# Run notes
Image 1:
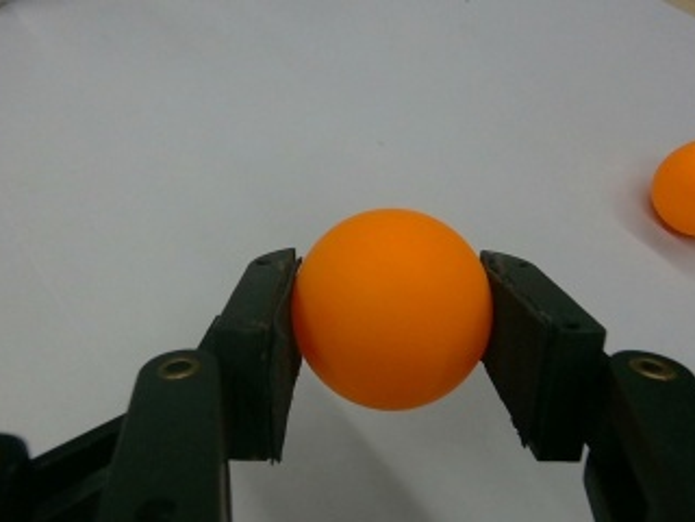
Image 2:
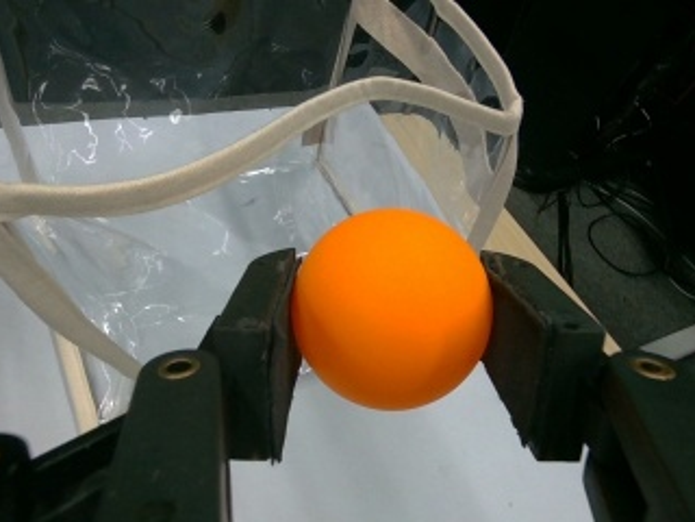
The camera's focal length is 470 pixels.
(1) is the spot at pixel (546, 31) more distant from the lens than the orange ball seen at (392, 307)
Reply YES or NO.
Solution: YES
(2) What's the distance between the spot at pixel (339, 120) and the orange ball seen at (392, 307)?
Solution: 15.2 inches
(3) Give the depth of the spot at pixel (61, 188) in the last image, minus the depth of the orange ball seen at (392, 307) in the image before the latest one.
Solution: 1.8 inches
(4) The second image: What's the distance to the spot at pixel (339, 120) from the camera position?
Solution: 17.2 inches
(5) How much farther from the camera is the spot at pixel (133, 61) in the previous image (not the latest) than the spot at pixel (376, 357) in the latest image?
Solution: 5.8 inches
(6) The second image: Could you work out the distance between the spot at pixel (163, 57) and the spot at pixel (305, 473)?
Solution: 11.6 inches
